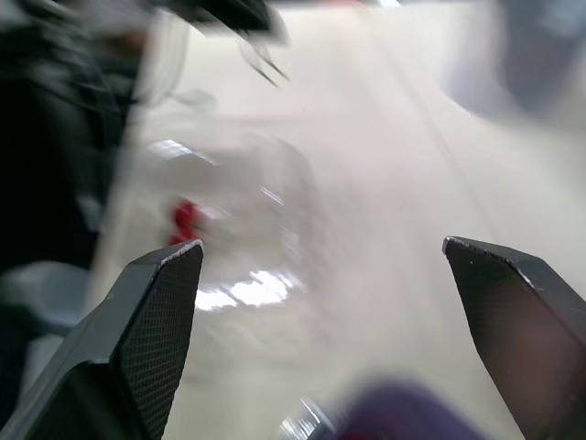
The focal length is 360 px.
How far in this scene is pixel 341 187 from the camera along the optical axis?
1.319 feet

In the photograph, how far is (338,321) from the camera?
303 millimetres

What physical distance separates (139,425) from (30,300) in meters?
0.359

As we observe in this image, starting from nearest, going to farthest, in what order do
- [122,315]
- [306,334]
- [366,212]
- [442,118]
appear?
[122,315] → [306,334] → [366,212] → [442,118]

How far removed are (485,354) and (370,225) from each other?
293mm

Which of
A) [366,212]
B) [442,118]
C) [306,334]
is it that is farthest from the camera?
[442,118]

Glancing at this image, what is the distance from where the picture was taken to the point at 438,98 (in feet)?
1.678

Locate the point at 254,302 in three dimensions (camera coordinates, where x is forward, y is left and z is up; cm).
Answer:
(31.7, 3.5, -7.1)

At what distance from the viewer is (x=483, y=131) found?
0.466 metres

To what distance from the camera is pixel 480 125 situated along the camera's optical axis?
0.475 meters

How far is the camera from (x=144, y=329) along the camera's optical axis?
63mm

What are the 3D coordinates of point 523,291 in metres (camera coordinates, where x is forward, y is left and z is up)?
(0.068, -0.044, -0.013)

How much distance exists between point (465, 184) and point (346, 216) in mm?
149

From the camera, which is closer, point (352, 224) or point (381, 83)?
point (352, 224)

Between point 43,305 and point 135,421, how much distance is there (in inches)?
14.38

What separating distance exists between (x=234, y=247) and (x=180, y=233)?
5.5cm

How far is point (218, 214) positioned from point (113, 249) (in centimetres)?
11.0

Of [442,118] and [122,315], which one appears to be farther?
[442,118]

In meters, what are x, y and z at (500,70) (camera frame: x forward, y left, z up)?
(0.437, -0.255, 0.187)

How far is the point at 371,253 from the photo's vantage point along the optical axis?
34.5cm

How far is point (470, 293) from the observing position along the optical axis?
0.087 meters

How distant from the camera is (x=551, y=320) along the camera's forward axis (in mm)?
61

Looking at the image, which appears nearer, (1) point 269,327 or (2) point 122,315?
(2) point 122,315
